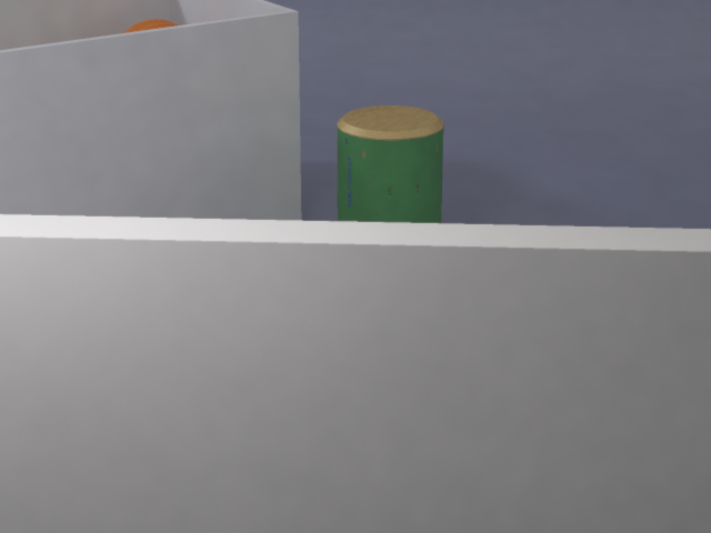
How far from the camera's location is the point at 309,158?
4.146 ft

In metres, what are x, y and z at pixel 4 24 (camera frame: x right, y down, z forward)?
(-0.276, -0.190, 1.107)

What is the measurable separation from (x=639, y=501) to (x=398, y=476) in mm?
79

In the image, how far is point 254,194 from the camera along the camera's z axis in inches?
41.61

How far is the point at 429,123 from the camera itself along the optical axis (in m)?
0.97

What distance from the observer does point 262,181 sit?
1057 millimetres

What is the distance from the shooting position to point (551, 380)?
450mm

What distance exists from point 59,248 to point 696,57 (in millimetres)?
1286

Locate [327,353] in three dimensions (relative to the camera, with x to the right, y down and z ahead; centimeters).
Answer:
(-0.9, 2.8, 45.2)

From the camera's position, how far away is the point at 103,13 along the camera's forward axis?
1152 mm

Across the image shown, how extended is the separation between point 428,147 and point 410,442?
1.712ft

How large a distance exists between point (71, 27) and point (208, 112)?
0.20m

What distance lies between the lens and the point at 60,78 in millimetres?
940

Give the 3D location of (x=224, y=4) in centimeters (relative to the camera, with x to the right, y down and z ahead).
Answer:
(-10.2, -20.4, 110.4)

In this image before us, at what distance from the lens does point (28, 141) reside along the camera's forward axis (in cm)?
94.1

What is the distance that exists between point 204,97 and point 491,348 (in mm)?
597

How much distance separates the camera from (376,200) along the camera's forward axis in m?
0.97

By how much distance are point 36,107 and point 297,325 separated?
53.9 cm
